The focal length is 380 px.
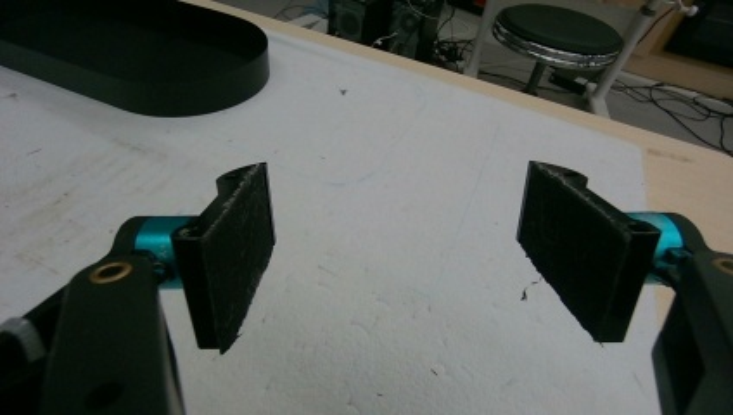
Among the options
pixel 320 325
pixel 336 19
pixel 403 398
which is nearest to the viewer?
pixel 403 398

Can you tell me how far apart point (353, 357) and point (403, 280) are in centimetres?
5.3

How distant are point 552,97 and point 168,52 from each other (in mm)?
1802

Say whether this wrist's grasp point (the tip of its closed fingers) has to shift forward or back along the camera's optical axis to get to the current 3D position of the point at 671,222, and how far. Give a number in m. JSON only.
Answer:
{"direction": "back", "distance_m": 0.030}

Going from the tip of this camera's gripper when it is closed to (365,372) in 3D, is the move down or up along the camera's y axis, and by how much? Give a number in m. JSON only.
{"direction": "down", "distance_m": 0.071}

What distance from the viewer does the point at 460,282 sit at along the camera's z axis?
218mm

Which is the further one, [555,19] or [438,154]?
[555,19]

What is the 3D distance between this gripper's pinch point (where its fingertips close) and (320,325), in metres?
0.10

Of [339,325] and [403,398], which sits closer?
[403,398]

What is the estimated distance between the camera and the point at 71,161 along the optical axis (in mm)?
258

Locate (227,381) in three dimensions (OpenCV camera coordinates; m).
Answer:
(-0.062, 0.078, 0.168)

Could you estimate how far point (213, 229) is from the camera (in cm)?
7.7

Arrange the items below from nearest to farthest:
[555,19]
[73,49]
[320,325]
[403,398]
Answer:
1. [403,398]
2. [320,325]
3. [73,49]
4. [555,19]

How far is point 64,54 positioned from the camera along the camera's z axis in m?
0.36

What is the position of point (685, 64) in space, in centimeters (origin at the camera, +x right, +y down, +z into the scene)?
(164.0, -73.0, 191.6)

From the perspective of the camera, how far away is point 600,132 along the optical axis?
1.234ft

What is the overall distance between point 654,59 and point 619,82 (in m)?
0.23

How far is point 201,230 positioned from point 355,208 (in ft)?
0.58

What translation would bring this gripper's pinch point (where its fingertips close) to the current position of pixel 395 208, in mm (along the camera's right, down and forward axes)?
(11, -6, 143)

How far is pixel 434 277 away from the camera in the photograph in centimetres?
21.9

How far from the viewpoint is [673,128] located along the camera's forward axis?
64.77 inches

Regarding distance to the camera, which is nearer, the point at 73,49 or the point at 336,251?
the point at 336,251

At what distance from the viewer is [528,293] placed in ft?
0.71

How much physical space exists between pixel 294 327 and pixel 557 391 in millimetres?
131

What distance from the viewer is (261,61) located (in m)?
0.33

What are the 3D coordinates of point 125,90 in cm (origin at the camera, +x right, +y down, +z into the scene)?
(-18.7, -9.1, 29.1)

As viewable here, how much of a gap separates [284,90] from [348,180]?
0.14 meters
